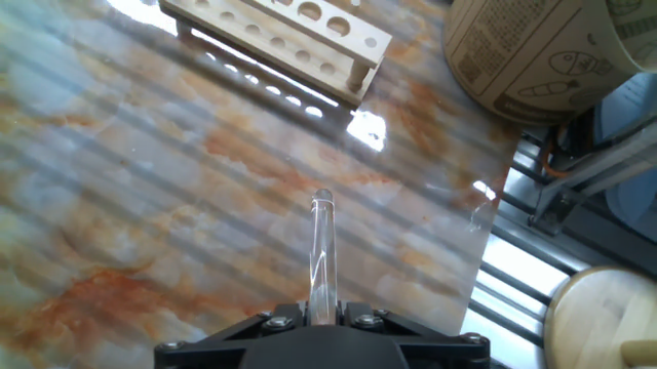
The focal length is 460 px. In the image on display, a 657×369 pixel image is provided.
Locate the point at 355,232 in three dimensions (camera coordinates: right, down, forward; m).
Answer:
(0.023, 0.050, 0.443)

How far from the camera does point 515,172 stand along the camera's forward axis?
497 millimetres

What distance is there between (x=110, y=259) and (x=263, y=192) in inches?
5.62

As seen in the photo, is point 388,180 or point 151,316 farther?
point 388,180

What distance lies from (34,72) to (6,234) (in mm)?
157

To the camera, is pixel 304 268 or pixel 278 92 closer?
pixel 304 268

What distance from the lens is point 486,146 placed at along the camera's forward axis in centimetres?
50.1

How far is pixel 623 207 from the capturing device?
48.3cm

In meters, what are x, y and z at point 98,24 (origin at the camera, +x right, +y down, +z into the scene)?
(-0.235, -0.158, 0.470)

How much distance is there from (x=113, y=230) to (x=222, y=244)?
0.307 feet

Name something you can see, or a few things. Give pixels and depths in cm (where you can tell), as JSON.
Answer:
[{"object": "wooden rack", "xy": [277, 41], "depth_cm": 48.7}, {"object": "test tube", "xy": [322, 260]}]

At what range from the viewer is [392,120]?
0.491 meters

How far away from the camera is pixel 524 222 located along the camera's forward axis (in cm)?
47.9

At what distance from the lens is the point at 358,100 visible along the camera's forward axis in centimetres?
47.9

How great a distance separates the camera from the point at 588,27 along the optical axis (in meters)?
0.368

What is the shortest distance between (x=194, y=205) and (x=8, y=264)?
0.154m

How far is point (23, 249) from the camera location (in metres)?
0.389

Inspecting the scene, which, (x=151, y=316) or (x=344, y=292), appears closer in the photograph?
(x=151, y=316)
